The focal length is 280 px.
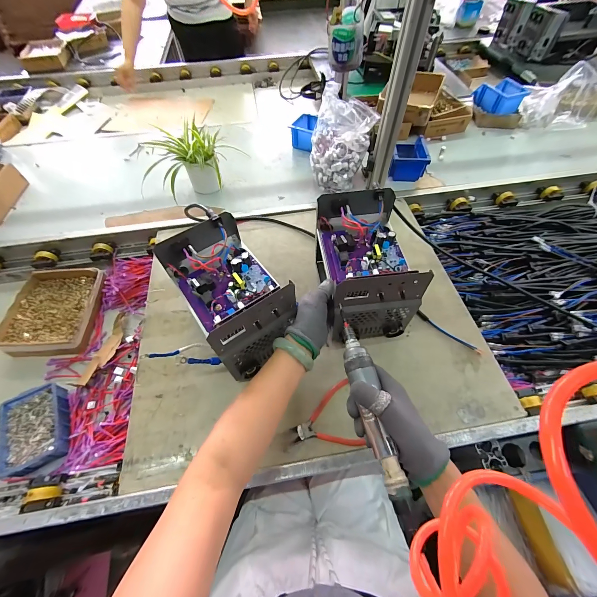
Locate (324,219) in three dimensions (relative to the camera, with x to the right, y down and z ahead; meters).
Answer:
(0.049, -0.149, 0.529)

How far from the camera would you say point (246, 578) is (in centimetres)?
39.5

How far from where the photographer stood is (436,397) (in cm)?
51.7

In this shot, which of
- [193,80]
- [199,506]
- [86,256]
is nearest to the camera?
[199,506]

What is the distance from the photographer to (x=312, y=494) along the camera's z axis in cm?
55.7

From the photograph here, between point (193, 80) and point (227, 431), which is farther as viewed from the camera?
point (193, 80)

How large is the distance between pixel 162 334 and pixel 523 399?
726mm

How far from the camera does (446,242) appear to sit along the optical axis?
2.409 feet

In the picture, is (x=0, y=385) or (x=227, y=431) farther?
(x=0, y=385)

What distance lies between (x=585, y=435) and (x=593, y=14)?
179.1 cm

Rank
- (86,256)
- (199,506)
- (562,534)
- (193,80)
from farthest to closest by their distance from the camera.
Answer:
(193,80) → (86,256) → (562,534) → (199,506)

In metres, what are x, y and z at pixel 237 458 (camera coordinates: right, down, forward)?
(-0.070, 0.182, 0.319)

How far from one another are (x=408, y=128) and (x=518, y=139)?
39.5 centimetres

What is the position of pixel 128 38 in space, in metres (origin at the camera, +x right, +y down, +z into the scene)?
(-0.703, -1.074, 1.157)

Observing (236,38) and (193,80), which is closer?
(193,80)

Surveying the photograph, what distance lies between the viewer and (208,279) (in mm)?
472

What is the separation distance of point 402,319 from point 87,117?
5.281 feet

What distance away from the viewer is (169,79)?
136.2 cm

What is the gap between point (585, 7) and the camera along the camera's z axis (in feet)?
4.023

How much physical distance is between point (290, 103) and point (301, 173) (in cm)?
69.6

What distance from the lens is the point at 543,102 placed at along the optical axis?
925 millimetres

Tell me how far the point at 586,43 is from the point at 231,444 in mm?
2057

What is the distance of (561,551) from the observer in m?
0.434
